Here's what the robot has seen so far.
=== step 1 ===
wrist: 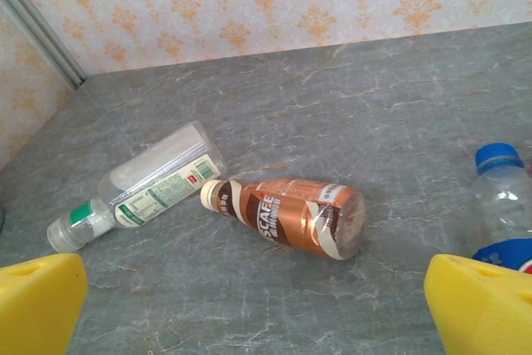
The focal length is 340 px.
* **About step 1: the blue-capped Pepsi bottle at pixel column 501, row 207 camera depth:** 24.5 cm
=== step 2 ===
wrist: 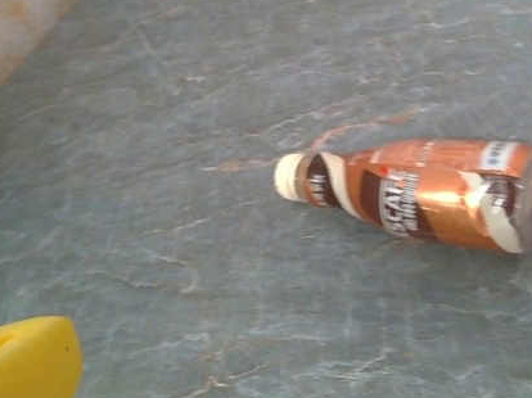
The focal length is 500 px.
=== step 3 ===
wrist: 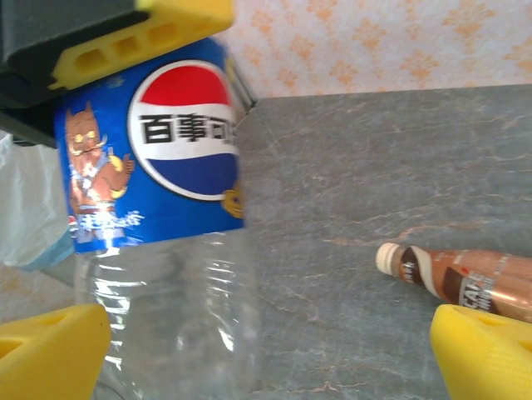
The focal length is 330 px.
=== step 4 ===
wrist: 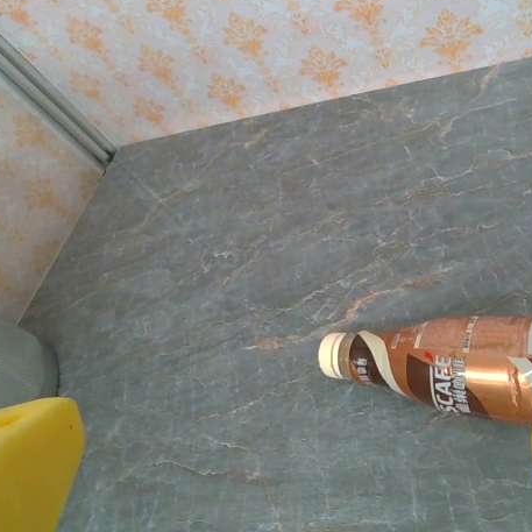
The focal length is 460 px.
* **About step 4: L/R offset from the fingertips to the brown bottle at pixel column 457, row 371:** right 8.4 cm
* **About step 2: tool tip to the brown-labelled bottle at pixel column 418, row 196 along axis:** 16.0 cm
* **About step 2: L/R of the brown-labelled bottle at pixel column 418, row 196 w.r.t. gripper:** right
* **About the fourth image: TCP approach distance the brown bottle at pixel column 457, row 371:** 12.7 cm
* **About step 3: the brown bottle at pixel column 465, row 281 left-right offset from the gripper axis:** right 15.7 cm
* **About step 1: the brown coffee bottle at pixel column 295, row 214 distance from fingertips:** 18.4 cm
